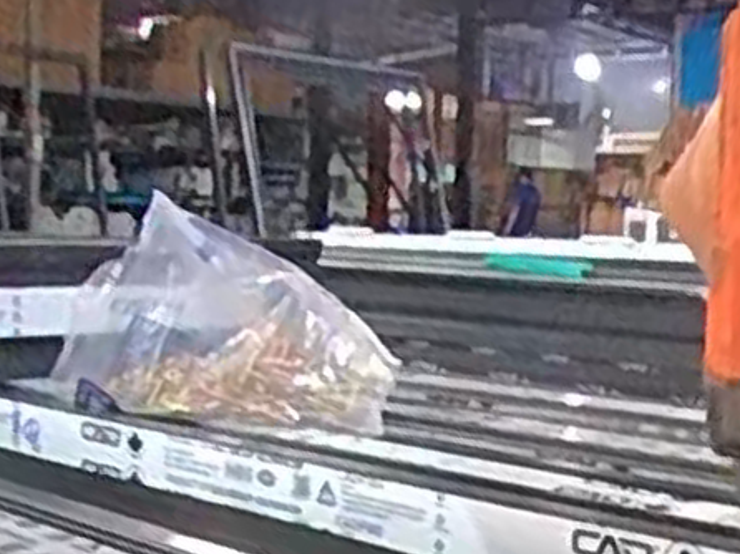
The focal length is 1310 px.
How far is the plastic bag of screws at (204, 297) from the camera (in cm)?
73.9
